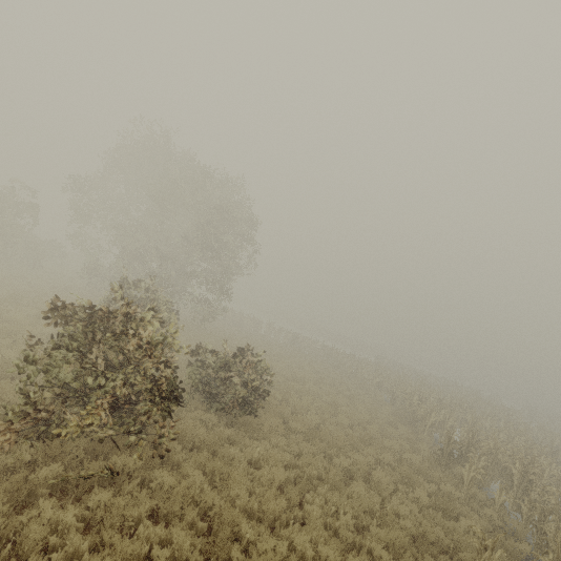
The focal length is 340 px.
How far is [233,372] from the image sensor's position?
11.5 m

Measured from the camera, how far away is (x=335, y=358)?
31.4 m

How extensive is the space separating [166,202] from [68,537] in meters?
22.0

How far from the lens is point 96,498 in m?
6.10

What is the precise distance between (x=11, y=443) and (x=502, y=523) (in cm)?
1281

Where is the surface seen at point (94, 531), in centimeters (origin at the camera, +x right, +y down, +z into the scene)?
(-305, 411, 583)

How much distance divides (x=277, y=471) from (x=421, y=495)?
4.60 metres

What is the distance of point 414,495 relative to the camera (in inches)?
382

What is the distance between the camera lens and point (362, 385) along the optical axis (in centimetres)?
2465

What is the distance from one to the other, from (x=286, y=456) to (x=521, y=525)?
7.10m

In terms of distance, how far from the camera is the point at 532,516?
33.2 ft

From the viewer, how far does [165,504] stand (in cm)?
674

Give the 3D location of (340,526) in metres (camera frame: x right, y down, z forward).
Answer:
(1.38, 5.54, 7.66)

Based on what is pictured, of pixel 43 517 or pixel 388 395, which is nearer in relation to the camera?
pixel 43 517

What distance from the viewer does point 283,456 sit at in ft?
32.2

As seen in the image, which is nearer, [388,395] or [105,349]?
[105,349]

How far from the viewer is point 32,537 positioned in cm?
512

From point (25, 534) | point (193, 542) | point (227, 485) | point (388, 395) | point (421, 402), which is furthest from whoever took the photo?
point (388, 395)

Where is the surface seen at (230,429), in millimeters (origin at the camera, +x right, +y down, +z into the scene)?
(-1503, 4558, 10559)

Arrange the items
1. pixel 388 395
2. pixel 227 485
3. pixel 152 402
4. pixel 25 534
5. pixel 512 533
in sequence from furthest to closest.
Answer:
pixel 388 395
pixel 512 533
pixel 227 485
pixel 152 402
pixel 25 534

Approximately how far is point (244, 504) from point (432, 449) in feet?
38.0

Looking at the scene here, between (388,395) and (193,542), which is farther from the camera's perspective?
(388,395)

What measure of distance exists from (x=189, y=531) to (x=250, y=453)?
3.26 m
